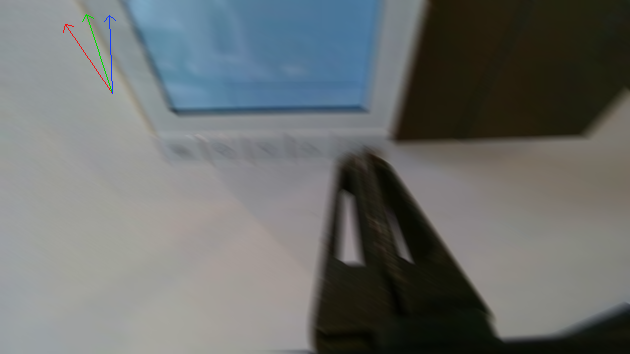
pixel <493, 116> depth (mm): 116
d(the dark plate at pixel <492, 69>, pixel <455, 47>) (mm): 17
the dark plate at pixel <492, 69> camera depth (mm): 98
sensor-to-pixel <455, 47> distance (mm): 91
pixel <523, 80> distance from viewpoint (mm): 103
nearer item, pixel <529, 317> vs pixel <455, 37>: pixel <455, 37>
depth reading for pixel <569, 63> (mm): 99
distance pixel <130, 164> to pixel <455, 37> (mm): 145
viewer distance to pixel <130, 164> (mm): 149
